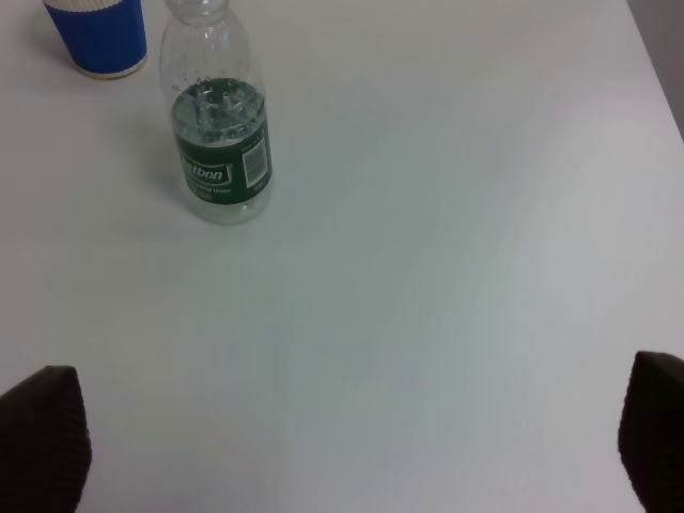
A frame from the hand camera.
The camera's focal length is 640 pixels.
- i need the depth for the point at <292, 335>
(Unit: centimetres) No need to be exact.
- 40 centimetres, roughly.
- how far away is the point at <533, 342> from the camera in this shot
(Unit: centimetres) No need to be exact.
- Roughly 40 centimetres from the viewpoint.
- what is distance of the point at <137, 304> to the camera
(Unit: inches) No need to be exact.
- It's roughly 16 inches from the lens.
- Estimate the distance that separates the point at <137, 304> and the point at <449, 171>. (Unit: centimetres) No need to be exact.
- They're about 24 centimetres apart.
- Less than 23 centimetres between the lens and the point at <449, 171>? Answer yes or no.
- No
